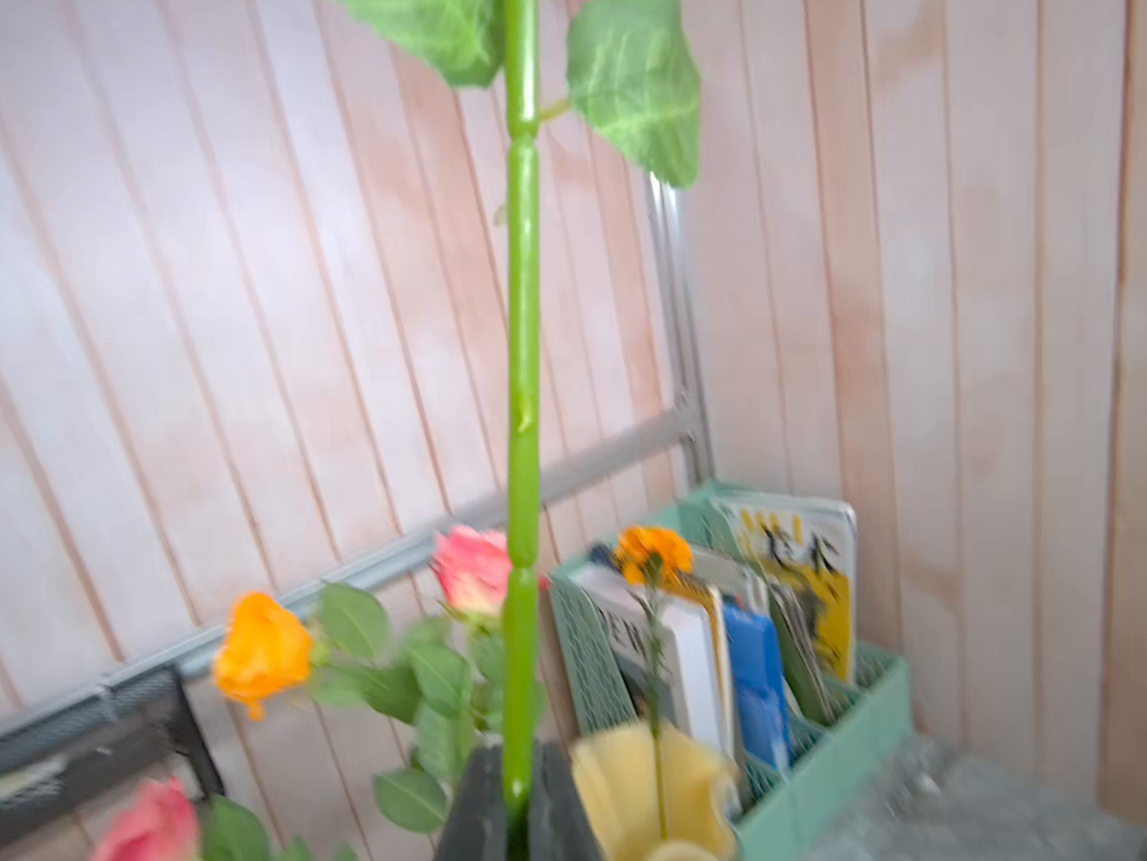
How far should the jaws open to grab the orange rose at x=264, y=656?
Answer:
My estimate is 5.2 cm.
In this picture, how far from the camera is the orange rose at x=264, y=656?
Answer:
34.0 cm or so.
